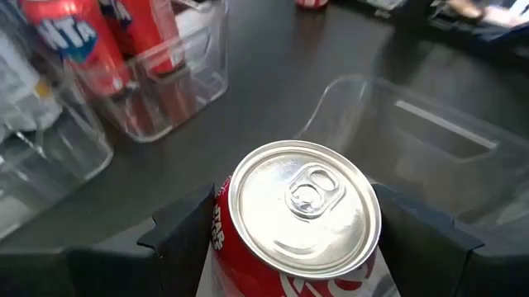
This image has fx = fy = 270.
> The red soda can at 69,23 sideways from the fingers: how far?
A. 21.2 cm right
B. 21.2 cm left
B.
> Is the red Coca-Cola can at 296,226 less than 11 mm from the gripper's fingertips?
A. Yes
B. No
B.
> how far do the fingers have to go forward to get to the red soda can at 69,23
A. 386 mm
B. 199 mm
B.
